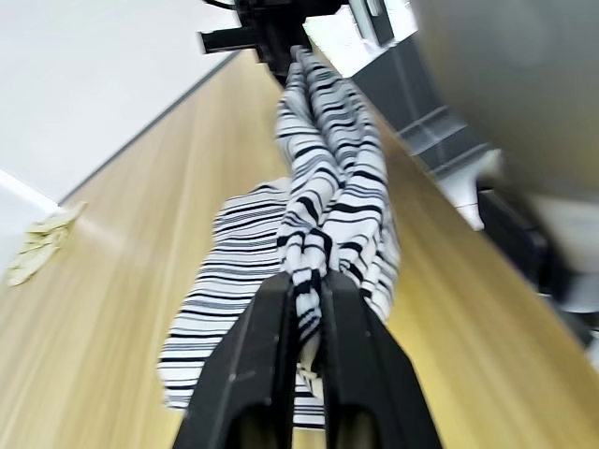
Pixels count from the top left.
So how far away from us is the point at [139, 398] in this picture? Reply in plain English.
0.228 m, roughly.

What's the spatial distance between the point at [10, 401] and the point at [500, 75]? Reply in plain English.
approx 0.545 m

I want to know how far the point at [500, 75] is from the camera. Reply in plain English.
Estimated at 0.122 m.

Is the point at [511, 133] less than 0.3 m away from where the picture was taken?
Yes.

